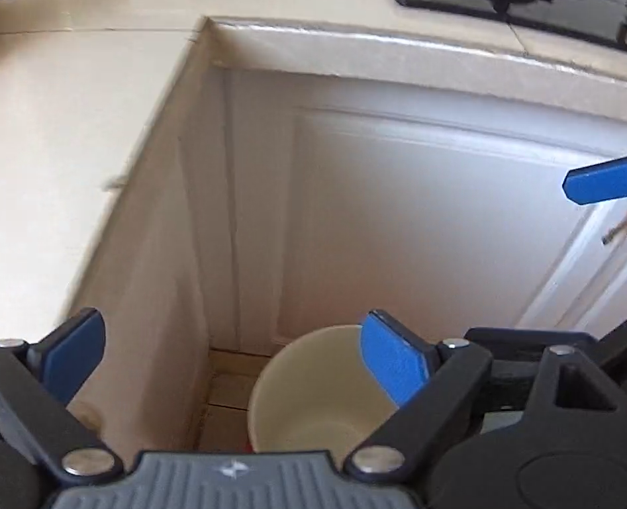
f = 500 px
Depth estimate for point (528, 39), please.
Options: 193.3 cm | 42.0 cm | 90.1 cm
Answer: 42.0 cm
How far is point (548, 207) located from point (528, 39)?
Options: 25.5 cm | 36.0 cm
Answer: 25.5 cm
How far from the camera would you say point (435, 414) is?
Options: 16.9 cm | 36.8 cm | 7.7 cm | 3.6 cm
Answer: 7.7 cm
Point (562, 226) is how far from the camera?
Options: 13.2 cm | 28.9 cm | 63.2 cm | 138.1 cm
Answer: 63.2 cm
Is point (187, 159) more remote from the camera than point (428, 94)?
Options: No | Yes
Answer: Yes
